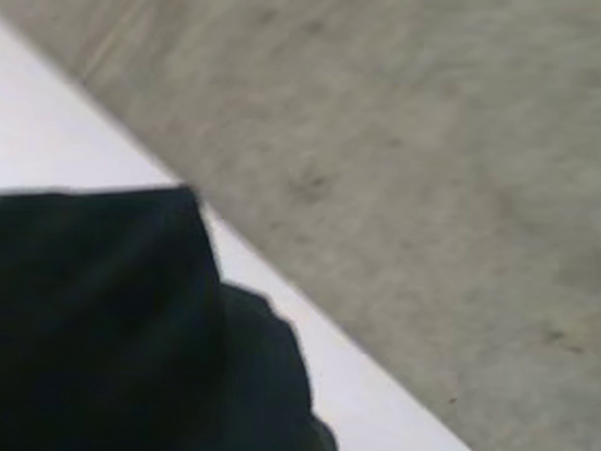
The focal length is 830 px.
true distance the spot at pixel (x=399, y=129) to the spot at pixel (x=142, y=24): 226 mm
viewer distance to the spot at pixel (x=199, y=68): 671 mm
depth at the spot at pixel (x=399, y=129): 642 mm
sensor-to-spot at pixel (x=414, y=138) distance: 640 mm
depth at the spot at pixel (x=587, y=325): 638 mm
